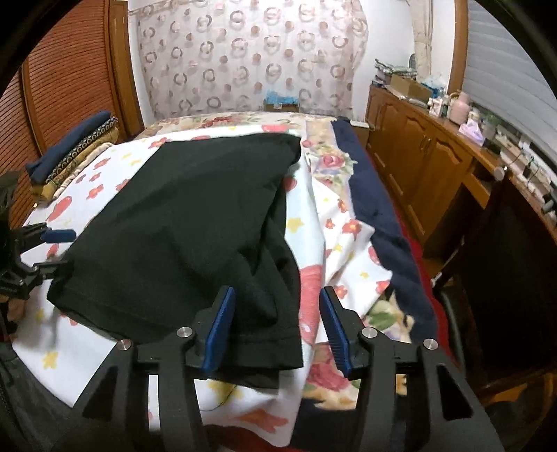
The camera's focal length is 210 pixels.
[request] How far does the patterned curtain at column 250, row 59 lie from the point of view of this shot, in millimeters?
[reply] 1465 millimeters.
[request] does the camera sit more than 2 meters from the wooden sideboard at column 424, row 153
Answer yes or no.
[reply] No.
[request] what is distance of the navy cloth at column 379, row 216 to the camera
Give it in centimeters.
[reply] 65.0 centimeters.
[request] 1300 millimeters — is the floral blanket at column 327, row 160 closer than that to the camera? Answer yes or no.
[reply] Yes.
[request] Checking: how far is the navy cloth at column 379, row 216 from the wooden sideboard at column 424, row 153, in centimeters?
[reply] 76.4 centimeters.
